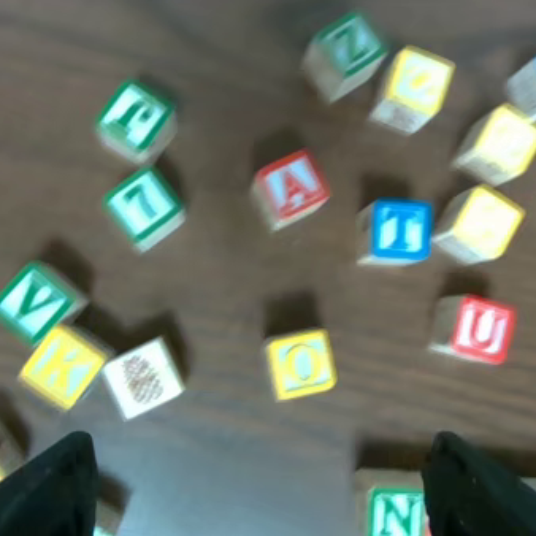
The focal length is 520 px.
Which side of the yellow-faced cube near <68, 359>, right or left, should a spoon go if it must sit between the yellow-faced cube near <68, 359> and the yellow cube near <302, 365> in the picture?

Right.

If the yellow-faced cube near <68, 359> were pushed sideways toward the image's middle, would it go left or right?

Right.

